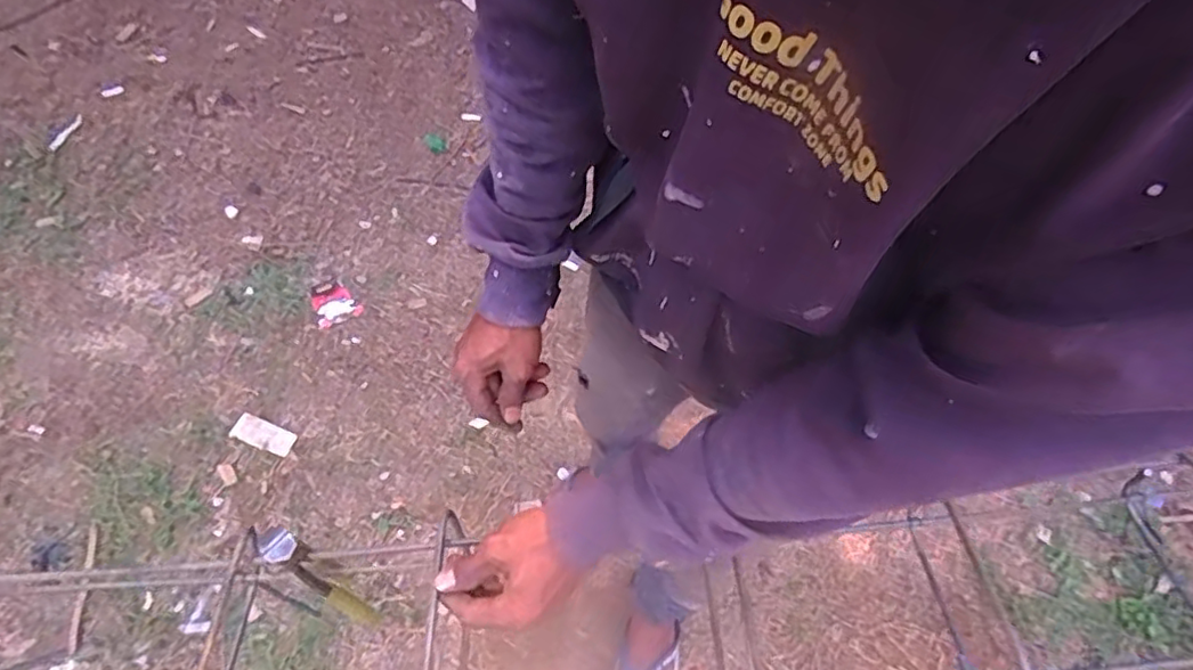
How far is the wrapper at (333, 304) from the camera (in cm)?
150.0
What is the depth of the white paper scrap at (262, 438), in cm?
132.5
